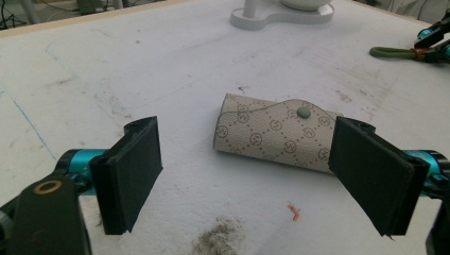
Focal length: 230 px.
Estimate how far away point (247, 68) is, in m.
0.282
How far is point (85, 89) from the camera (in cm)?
22.1
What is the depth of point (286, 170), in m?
0.177
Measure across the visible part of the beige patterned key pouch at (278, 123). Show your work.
Physical size ≈ 4.8 cm
Endpoints: (271, 160), (283, 101)
Size in pixels = √((283 − 271)² + (160 − 101)²) = 60 px
